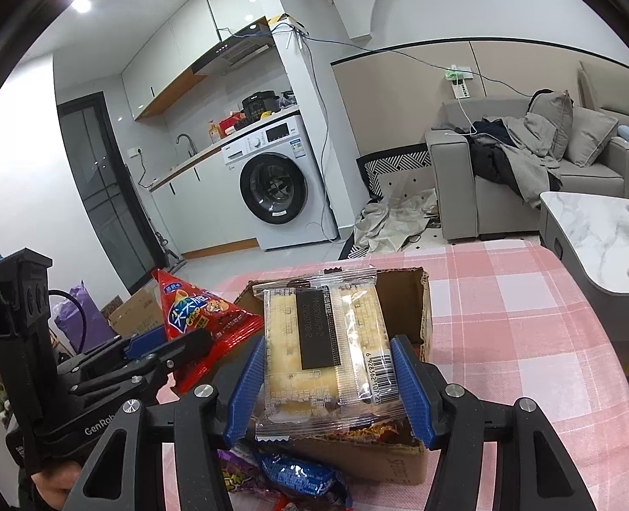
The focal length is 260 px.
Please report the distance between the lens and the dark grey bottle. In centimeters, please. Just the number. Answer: dark grey bottle not visible
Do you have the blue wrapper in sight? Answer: yes
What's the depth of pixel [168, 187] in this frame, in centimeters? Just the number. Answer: 235
